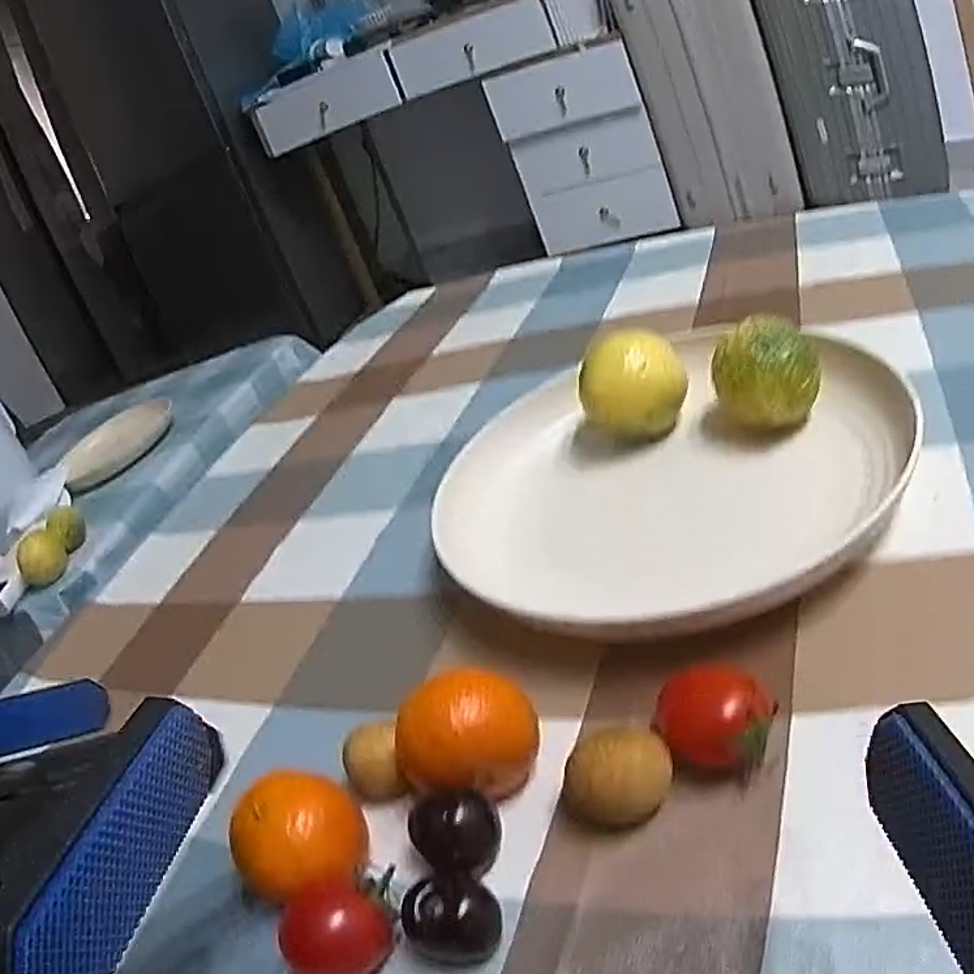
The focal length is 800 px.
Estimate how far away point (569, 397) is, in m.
0.392
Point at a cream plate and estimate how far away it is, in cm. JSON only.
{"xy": [576, 532], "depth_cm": 32.6}
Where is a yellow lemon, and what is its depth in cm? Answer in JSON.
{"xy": [634, 385], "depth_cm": 34.5}
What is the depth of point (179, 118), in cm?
191.3
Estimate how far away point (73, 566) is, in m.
0.725
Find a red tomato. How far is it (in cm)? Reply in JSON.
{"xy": [713, 715], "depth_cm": 20.0}
